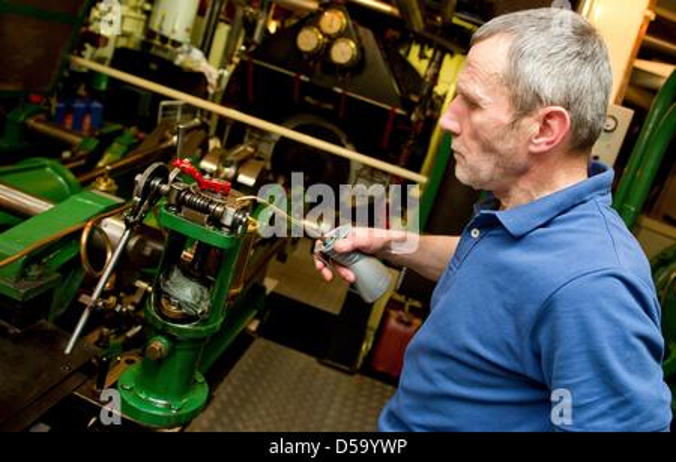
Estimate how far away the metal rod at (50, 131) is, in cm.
277.9
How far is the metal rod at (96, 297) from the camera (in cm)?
135.5
